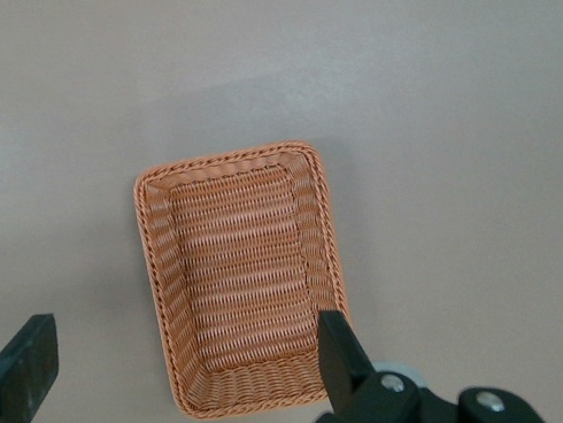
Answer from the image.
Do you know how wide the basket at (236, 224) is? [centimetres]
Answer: around 24.3 cm
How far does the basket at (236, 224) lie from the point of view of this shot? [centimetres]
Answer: around 62.5 cm
